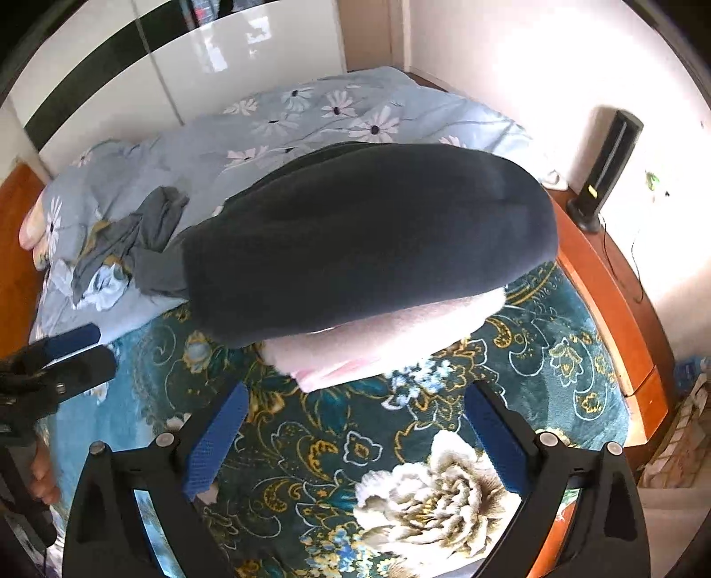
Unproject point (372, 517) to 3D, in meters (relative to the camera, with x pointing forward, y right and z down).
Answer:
(0.290, 0.027, 0.291)

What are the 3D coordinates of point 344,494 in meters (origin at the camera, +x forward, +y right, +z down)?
(0.310, -0.012, 0.260)

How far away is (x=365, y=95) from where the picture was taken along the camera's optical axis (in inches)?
25.77

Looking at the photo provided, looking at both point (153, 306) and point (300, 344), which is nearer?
point (300, 344)

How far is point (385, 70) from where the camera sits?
35.20 inches

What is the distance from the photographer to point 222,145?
72.9 cm

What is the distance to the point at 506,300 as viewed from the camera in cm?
41.0

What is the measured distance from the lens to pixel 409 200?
22.8cm

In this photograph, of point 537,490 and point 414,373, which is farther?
point 414,373

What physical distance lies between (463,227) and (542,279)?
0.321m

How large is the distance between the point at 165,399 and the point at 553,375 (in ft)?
2.182

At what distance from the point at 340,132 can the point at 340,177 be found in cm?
47.8

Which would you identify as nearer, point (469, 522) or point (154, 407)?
point (469, 522)

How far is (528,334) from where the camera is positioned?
0.370m

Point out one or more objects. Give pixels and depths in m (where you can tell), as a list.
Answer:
- folded dark navy garment [369, 240]: 0.216 m
- glossy white wardrobe [200, 58]
- teal floral blanket [347, 449]: 0.339 m
- crumpled grey garment [147, 236]: 0.521 m
- light blue daisy quilt [311, 116]: 0.726 m
- folded pink garment [382, 343]: 0.318 m

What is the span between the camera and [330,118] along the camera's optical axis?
27.17 inches

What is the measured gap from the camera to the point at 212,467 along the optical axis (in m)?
0.072

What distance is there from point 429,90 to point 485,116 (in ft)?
0.583
